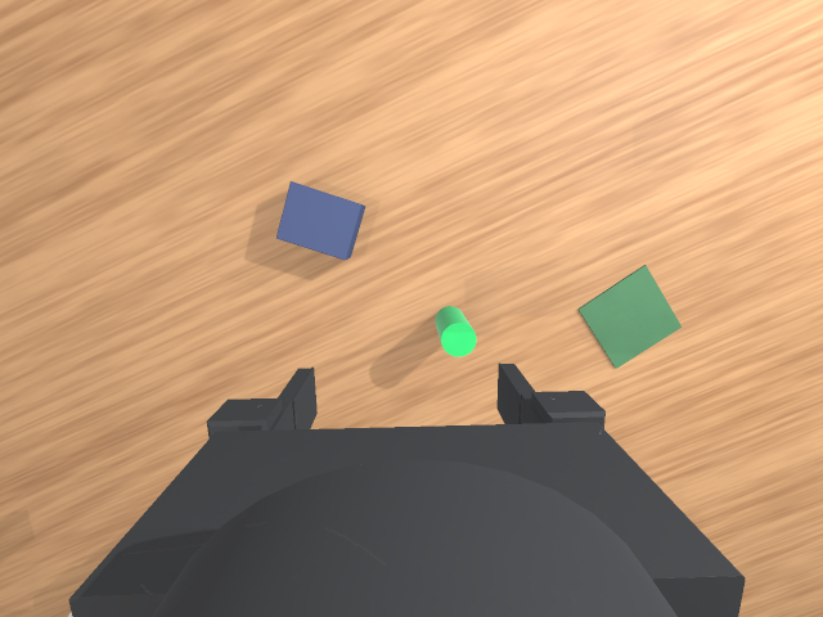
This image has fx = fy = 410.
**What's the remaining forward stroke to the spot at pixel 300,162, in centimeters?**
18.8 cm.

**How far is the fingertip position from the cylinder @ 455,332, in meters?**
0.133 m.

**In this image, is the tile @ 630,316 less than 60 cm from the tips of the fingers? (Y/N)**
Y.

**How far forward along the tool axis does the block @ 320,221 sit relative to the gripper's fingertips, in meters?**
0.156 m.

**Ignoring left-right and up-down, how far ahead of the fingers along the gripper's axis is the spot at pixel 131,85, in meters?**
0.189 m.

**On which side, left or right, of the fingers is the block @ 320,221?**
Left.

